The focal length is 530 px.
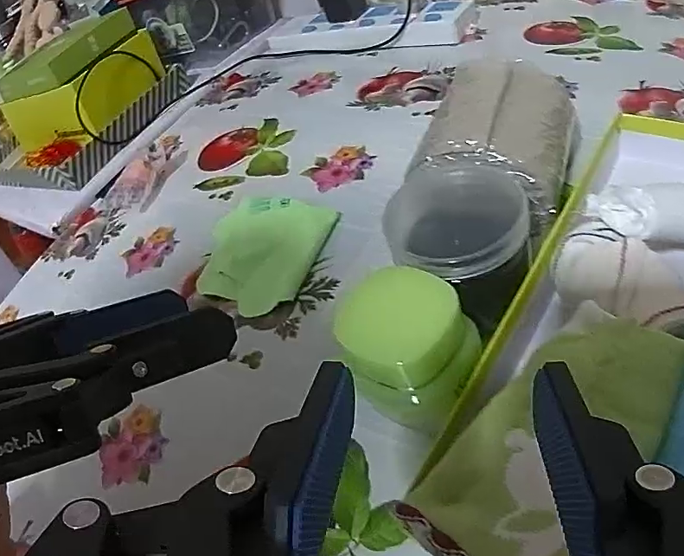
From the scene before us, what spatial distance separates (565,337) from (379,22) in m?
0.491

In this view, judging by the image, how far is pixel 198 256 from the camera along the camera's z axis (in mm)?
389

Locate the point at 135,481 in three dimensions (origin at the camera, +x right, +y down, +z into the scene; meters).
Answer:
(-0.120, 0.114, 0.269)

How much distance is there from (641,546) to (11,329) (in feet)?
0.758

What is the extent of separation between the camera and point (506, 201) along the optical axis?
0.237m

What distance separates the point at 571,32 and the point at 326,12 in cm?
28.9

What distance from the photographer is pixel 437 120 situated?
310mm

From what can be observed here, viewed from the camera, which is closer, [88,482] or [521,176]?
[521,176]

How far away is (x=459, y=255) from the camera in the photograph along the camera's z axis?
0.227m

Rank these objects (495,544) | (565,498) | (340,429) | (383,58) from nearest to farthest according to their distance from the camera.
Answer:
1. (565,498)
2. (340,429)
3. (495,544)
4. (383,58)

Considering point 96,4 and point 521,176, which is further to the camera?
point 96,4

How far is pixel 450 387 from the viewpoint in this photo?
0.694 feet

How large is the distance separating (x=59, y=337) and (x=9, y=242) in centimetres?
107.9

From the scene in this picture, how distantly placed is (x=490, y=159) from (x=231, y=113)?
0.370m

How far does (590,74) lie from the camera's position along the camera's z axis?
402 mm

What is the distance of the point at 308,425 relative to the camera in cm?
9.9

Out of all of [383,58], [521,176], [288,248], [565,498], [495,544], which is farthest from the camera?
[383,58]

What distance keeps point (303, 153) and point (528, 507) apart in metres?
0.358

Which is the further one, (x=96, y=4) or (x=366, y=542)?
(x=96, y=4)

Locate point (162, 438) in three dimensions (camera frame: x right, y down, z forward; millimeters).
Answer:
(-105, 91, 284)

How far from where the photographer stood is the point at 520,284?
238 millimetres

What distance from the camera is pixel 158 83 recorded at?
2.069 ft

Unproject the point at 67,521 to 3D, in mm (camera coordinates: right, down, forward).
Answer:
(-46, 39, 72)
